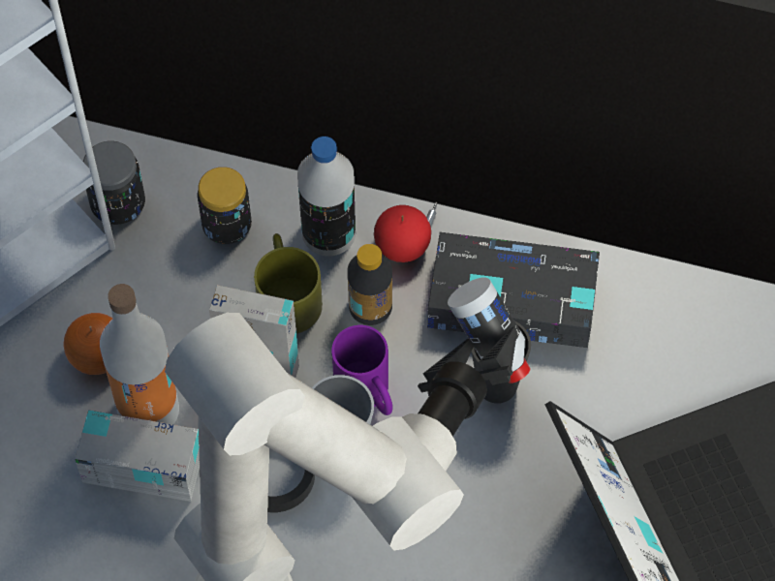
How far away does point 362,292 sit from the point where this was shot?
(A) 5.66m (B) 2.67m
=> B
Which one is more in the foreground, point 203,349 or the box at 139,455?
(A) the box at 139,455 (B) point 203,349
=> B
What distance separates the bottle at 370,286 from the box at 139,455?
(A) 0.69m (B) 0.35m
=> B
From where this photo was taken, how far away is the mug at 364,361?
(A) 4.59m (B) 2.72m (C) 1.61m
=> B
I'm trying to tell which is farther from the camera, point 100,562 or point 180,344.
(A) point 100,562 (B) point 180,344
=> A
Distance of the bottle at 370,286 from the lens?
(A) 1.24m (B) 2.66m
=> B
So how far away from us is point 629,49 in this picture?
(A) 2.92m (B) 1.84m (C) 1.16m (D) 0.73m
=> A
